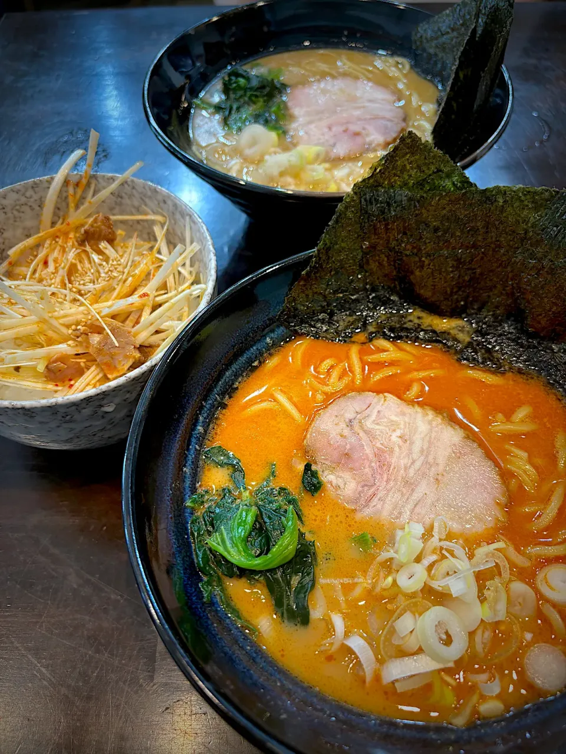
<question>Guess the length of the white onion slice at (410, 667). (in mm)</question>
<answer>24</answer>
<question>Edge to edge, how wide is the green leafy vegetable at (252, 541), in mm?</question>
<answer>42</answer>
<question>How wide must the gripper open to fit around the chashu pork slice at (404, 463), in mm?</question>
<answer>48</answer>
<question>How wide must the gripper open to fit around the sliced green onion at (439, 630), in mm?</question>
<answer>19</answer>
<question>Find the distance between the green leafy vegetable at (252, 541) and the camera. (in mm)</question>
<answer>265</answer>
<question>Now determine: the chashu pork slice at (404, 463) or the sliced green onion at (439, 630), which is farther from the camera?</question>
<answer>chashu pork slice</answer>
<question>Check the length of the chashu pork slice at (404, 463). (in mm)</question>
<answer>83</answer>
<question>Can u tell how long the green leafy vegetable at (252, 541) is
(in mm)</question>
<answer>72</answer>
